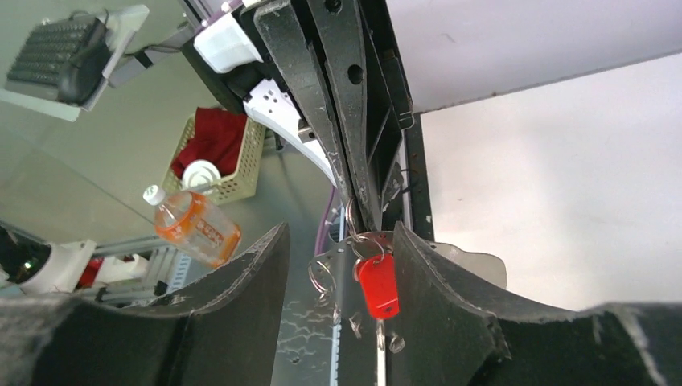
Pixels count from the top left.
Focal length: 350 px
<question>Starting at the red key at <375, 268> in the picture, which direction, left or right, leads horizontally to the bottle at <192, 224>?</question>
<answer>Left</answer>
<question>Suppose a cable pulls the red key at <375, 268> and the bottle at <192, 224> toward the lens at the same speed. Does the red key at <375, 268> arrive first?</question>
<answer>Yes</answer>
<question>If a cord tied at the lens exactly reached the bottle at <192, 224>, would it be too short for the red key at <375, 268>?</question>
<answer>No</answer>
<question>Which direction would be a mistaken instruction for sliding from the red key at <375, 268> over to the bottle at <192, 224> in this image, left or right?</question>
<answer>Right</answer>
